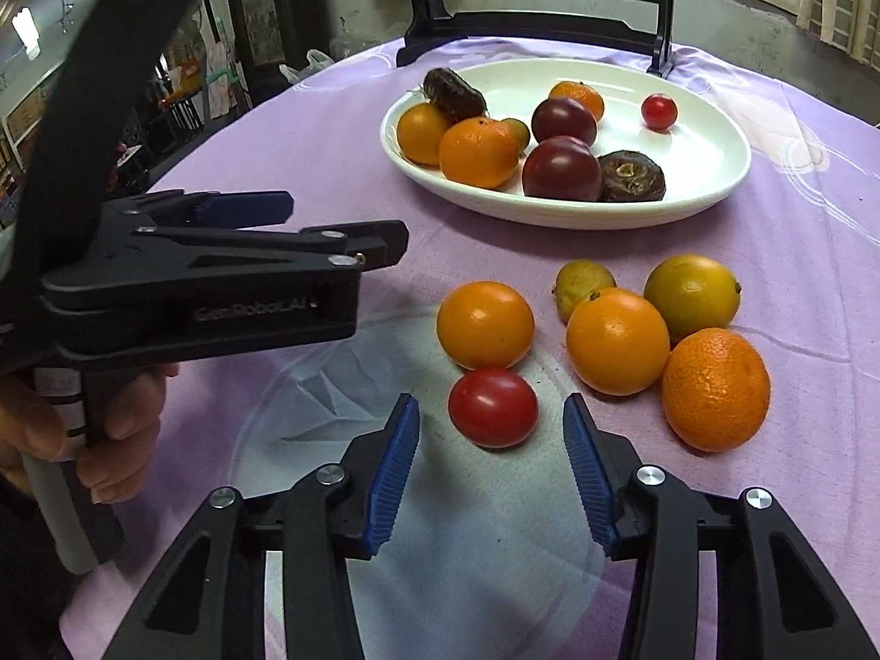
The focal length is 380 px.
The cherry tomato located at (491, 405) measures 0.03 metres across.
The white plate located at (704, 155) appears at a camera distance of 0.23 metres.
